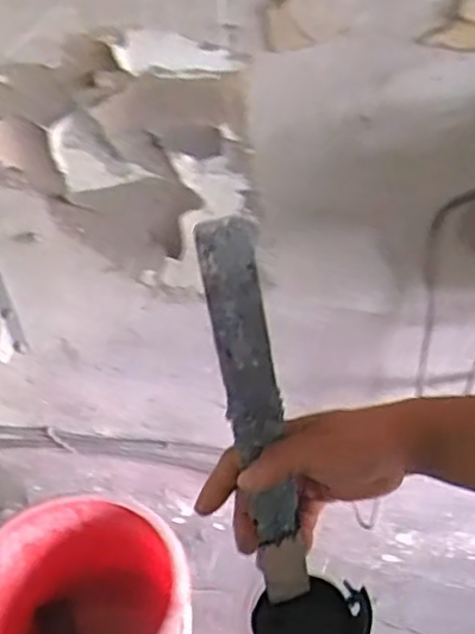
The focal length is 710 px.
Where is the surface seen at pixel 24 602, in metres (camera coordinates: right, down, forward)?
(-0.386, 0.517, 1.238)

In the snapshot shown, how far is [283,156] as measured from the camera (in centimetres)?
82.9

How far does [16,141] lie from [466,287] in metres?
0.572

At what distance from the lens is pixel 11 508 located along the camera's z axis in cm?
159.7

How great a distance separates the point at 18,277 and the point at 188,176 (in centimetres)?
33.7

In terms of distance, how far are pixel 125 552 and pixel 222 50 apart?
36.38 inches

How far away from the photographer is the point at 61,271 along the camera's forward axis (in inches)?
40.65

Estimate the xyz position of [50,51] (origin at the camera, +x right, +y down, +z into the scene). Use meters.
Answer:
(-0.194, -0.271, 0.803)

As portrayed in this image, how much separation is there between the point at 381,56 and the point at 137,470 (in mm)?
916

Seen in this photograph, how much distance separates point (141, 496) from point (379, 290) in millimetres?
775

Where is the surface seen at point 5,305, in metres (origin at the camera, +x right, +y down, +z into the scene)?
(-0.352, -0.012, 1.109)

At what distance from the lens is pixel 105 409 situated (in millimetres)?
1257

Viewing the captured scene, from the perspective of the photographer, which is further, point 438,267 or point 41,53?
point 438,267

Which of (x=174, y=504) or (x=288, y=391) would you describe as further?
(x=174, y=504)

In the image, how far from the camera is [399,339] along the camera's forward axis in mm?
992

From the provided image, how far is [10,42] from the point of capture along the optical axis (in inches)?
31.73

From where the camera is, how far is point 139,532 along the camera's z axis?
1.256 metres

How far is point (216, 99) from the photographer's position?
2.634 feet

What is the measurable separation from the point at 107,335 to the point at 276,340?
27.4 cm

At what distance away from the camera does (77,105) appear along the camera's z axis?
2.745 feet

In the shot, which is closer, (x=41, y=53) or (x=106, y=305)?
(x=41, y=53)

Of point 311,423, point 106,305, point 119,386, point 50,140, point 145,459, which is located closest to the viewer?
point 311,423

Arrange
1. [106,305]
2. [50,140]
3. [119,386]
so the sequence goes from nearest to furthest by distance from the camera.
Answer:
[50,140] → [106,305] → [119,386]
